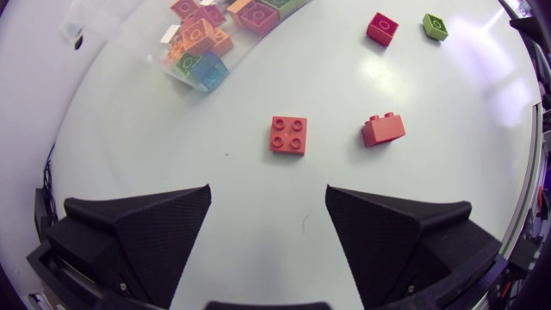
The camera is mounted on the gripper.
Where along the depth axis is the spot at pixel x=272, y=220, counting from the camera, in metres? Roughly 0.181 metres
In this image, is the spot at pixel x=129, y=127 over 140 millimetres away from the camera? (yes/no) Yes
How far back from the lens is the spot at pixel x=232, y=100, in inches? Roughly 8.3 inches
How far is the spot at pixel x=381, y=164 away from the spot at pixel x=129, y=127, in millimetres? Roughly 332 millimetres
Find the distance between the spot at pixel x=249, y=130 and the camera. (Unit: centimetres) Roughly 20.1 centimetres
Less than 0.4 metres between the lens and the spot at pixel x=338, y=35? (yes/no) Yes
